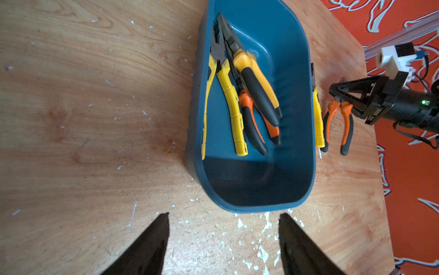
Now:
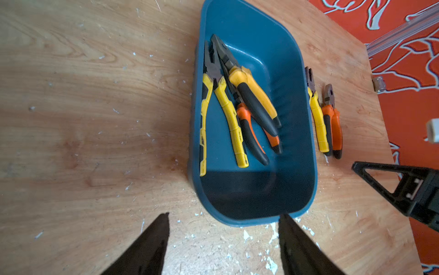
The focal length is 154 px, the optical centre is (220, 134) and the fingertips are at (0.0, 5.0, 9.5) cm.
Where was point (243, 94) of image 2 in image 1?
[247, 80]
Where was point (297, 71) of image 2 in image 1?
[301, 63]
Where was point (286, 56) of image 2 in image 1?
[292, 45]
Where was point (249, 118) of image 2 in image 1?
[251, 105]
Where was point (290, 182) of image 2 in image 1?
[287, 174]
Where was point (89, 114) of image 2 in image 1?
[78, 83]
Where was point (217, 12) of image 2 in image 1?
out of view
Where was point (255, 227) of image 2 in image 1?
[250, 216]
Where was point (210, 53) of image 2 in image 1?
[214, 32]
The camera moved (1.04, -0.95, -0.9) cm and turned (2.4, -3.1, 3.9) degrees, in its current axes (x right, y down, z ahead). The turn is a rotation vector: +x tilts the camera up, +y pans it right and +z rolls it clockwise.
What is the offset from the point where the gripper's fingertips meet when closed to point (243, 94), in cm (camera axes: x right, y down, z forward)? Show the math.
In image 1: (247, 80)
Lens distortion: small, but non-square pixels can throw off triangulation
Depth by eye ≈ 21.2 cm
Right of the camera ≈ 3.1 cm
Down from the camera ≈ -5.1 cm
From the fingertips = (right, down, depth) − fingertips = (3.1, -5.1, 21.2) − (0.0, 5.0, 9.5) = (3.1, -10.1, 11.7) cm
Between the fingers? no
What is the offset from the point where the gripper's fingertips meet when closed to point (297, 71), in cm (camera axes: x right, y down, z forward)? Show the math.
In image 1: (301, 63)
Lens distortion: small
Without the rotation = (301, 63) rotated by (-2.4, 3.1, -3.9) degrees = (305, 63)
Shift in x = 305 − 297 = 8 px, too small to triangulate
Depth by eye ≈ 23.5 cm
Right of the camera ≈ 11.8 cm
Down from the camera ≈ -9.0 cm
From the fingertips = (right, down, depth) − fingertips = (11.8, -9.0, 23.5) − (0.0, 5.0, 9.5) = (11.8, -14.0, 14.0) cm
Between the fingers? no
